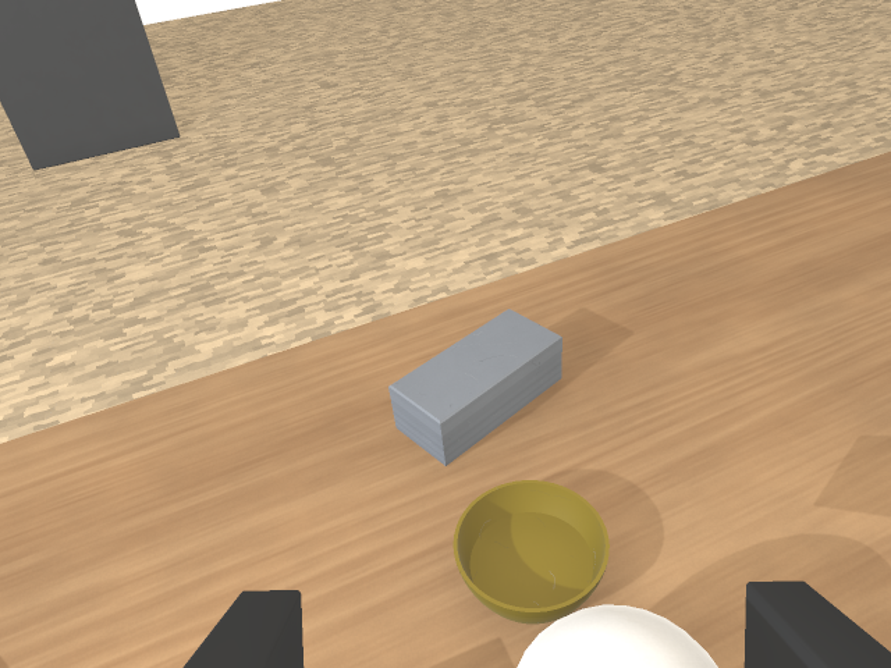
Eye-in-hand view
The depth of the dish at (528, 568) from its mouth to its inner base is 12 mm.
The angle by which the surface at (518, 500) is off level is 72 degrees.
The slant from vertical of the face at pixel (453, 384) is 90 degrees.
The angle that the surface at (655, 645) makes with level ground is 22 degrees.
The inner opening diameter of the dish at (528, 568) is 48 mm.
